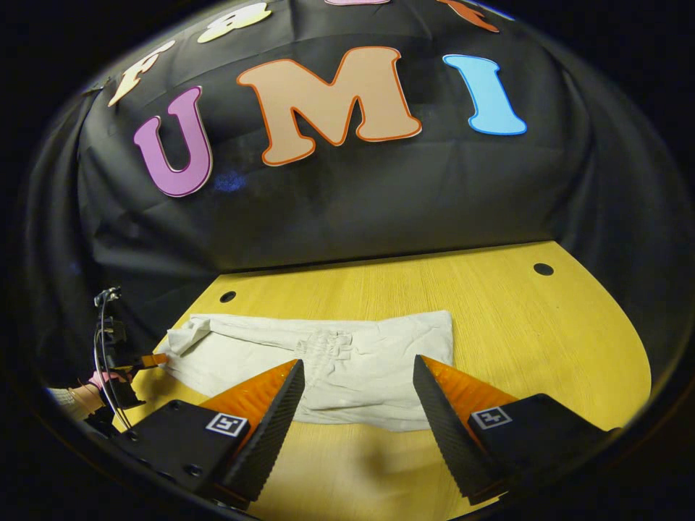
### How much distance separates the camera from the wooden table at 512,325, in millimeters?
332 mm

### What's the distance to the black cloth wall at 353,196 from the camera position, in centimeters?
48.9 cm

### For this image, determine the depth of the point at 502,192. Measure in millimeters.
435 mm

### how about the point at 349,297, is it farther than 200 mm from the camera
Yes

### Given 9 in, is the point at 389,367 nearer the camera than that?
No

